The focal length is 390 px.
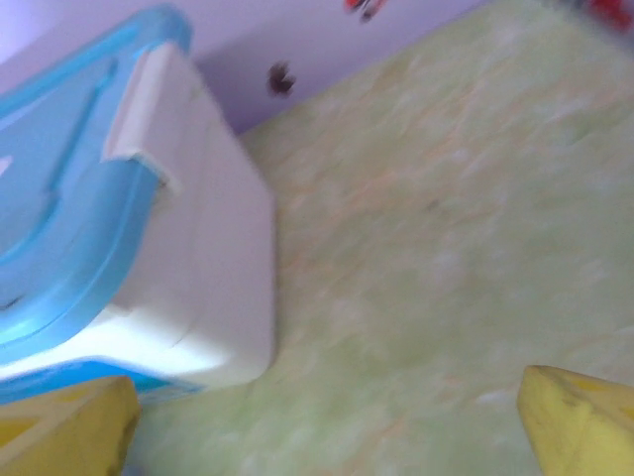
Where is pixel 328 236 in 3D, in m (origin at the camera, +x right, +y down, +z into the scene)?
(0.007, -0.002, 0.331)

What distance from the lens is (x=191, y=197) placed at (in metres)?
0.222

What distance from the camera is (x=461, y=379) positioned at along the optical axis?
231 millimetres

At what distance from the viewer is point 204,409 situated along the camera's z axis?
292 mm

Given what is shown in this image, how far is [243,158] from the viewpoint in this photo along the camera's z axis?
320 mm

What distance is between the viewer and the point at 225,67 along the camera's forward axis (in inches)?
16.97

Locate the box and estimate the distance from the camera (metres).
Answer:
(198, 269), 0.214 metres

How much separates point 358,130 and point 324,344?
21.7 centimetres

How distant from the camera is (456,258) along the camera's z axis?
0.895 ft

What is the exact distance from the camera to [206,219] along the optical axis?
23.5cm

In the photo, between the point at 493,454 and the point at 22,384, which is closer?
the point at 493,454

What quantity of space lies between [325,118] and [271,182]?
0.309ft

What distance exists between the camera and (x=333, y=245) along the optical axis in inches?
12.76

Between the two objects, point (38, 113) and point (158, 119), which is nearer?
point (158, 119)

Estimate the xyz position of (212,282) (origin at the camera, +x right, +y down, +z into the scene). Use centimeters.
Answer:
(-6.3, 2.5, 22.5)

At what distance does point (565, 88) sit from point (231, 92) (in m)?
0.339

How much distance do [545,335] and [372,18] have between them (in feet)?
1.210

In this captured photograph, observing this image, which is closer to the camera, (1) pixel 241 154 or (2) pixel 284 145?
(1) pixel 241 154
